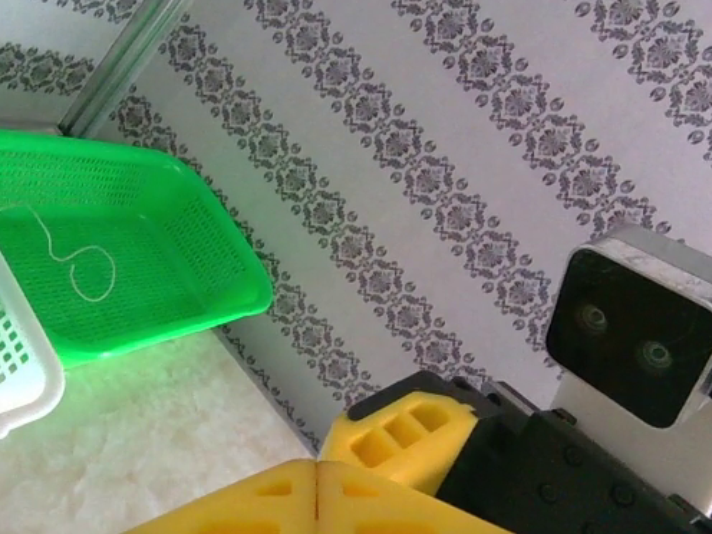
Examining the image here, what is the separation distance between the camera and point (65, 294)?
59.2 centimetres

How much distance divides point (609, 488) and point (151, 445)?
506 millimetres

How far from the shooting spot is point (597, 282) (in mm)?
156

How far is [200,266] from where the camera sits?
0.776m

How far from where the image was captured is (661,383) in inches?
5.94

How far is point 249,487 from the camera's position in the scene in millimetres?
79

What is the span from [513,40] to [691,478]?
0.576 m

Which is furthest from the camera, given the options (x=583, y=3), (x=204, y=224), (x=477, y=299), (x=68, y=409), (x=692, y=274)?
(x=204, y=224)

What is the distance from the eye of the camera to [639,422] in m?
0.178

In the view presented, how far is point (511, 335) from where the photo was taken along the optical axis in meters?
0.719

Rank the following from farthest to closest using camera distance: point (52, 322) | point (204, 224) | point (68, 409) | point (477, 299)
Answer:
point (204, 224) > point (477, 299) > point (52, 322) > point (68, 409)

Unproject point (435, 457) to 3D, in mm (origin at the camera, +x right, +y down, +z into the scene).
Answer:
(23, 56, 167)

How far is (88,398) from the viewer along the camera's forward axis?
543 millimetres

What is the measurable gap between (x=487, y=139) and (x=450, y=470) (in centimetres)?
56.0

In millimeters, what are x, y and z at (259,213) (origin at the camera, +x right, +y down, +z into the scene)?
(-137, -76, 792)

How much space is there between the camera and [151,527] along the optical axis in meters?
0.067

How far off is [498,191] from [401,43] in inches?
8.33

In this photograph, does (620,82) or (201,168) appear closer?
(620,82)

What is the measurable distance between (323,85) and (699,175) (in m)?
0.438

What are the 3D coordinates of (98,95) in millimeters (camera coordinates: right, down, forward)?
(-377, -251, 803)

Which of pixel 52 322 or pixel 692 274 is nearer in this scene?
pixel 692 274

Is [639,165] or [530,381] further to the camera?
[530,381]

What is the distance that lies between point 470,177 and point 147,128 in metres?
0.472
